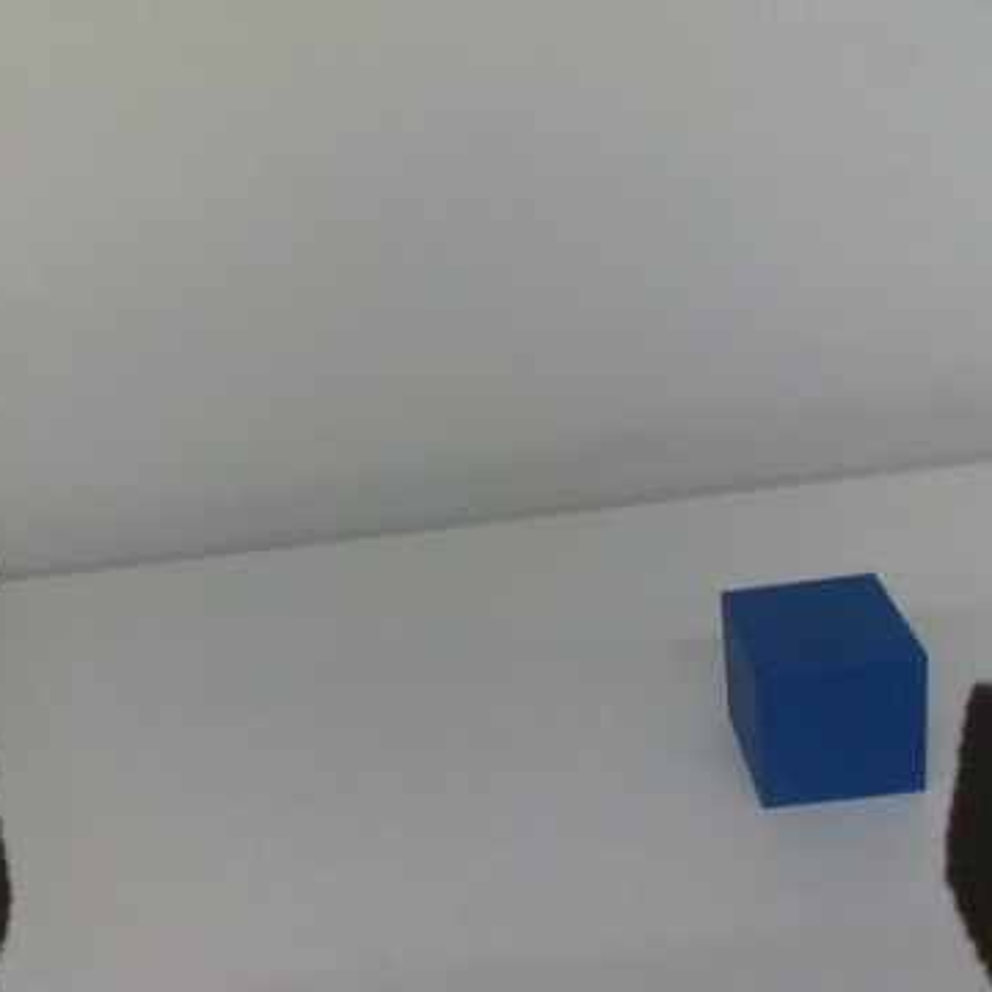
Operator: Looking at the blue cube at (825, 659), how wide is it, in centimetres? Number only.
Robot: 6
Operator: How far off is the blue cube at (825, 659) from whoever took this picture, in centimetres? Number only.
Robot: 37
